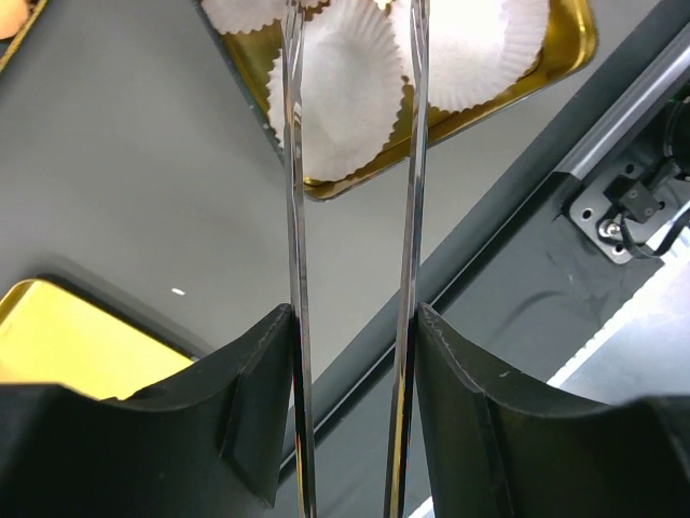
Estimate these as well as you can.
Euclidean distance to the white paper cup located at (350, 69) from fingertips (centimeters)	15.2
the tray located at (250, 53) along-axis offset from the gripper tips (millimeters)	139
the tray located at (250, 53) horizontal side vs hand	left
